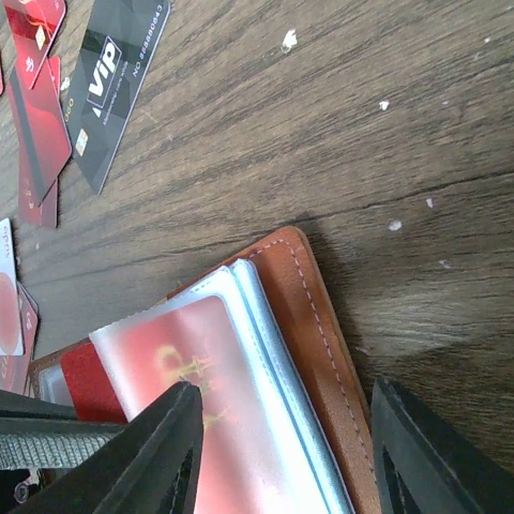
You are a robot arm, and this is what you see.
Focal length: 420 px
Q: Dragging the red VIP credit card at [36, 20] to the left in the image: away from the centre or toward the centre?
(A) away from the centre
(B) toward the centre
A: A
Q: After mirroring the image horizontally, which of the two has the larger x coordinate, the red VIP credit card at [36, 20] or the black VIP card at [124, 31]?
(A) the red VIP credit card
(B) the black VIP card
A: A
